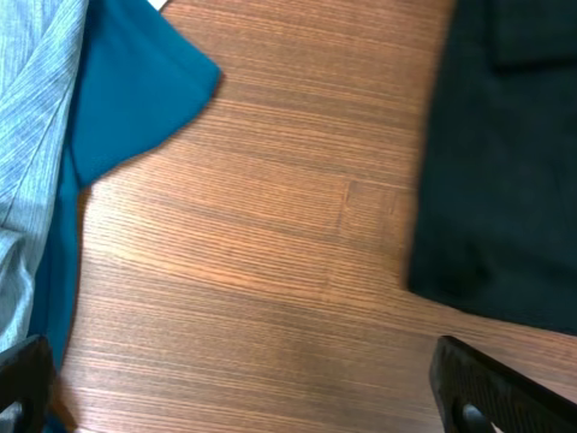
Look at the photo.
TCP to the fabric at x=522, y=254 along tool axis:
7 in
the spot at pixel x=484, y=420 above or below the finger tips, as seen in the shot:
Below
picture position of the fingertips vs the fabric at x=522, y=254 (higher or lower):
Lower
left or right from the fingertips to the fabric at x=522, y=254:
Right
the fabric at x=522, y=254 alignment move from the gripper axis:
Right by 8 in and down by 3 in
